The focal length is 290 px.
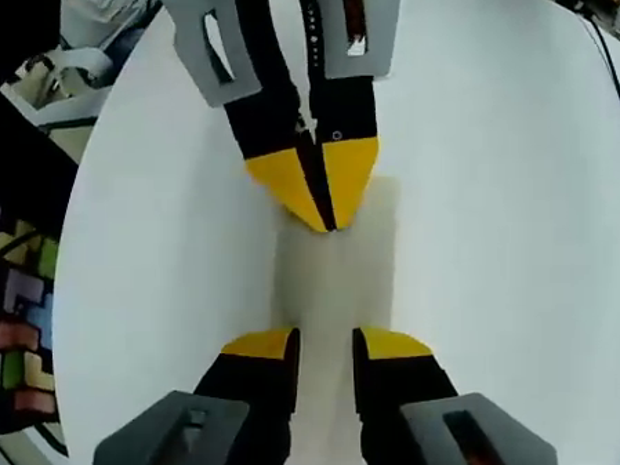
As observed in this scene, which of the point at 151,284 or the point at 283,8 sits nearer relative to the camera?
the point at 151,284

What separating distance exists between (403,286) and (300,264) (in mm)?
59

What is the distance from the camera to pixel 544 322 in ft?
0.461

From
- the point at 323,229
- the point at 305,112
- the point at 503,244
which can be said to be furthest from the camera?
the point at 305,112

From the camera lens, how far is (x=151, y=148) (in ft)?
0.615

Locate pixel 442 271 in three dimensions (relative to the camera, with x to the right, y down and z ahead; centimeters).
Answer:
(7.6, 2.4, 15.5)

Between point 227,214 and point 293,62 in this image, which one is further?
point 293,62

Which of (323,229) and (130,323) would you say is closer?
(323,229)

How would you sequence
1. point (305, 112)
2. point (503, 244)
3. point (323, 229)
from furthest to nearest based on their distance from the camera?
point (305, 112) > point (503, 244) > point (323, 229)

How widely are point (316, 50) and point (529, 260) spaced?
17.6 centimetres

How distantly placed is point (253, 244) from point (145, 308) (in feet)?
0.282

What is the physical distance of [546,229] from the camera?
0.153m

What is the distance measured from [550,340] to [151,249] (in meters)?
0.273

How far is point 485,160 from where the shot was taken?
0.545 feet

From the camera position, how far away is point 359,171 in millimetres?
107

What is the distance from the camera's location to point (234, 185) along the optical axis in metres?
0.176

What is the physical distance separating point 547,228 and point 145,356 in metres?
0.283

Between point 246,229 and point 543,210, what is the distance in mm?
200

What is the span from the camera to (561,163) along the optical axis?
160 mm

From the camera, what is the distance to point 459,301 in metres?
0.151

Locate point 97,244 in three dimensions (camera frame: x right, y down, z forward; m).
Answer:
(-0.159, 0.014, 0.176)

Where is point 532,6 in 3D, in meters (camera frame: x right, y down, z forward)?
(0.282, -0.279, 0.200)

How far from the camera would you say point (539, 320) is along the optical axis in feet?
0.464
